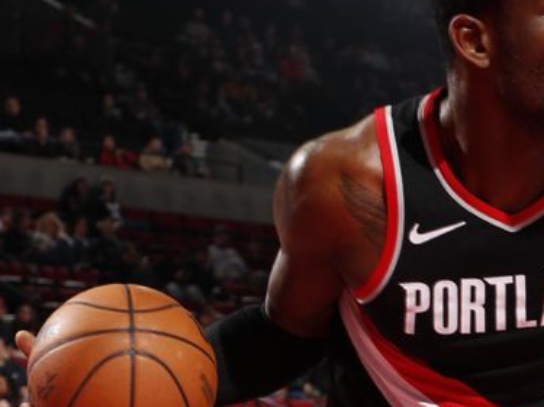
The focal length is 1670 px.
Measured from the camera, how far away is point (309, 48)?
90.4ft

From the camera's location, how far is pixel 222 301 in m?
18.8

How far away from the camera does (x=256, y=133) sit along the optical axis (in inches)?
975

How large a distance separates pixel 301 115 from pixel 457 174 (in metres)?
22.8

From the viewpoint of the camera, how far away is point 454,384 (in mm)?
3005

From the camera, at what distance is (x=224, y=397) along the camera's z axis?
3.28 meters

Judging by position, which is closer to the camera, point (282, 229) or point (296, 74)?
point (282, 229)

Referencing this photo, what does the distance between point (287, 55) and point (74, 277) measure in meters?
9.99

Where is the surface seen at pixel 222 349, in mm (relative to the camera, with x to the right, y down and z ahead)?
(-97, 289, 3301)

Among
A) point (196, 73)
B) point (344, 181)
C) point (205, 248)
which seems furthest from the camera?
point (196, 73)

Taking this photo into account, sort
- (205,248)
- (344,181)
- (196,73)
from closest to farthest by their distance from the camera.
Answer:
1. (344,181)
2. (205,248)
3. (196,73)

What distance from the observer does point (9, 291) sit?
1686 centimetres

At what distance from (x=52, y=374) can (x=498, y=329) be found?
2.71 ft

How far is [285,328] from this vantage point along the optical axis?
320 centimetres

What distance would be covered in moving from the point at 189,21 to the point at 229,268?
25.9 feet

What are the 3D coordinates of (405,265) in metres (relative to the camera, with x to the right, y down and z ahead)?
(0.23, 0.11, 2.93)

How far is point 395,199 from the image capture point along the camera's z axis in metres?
2.93

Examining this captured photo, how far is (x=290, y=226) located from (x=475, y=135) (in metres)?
0.37

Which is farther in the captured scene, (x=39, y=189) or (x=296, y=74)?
(x=296, y=74)

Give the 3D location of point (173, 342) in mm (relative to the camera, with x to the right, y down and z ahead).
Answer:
(-187, 264, 3181)

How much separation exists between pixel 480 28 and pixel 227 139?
843 inches

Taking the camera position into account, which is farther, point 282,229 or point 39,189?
point 39,189

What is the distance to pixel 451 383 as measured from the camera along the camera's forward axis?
3.01 metres
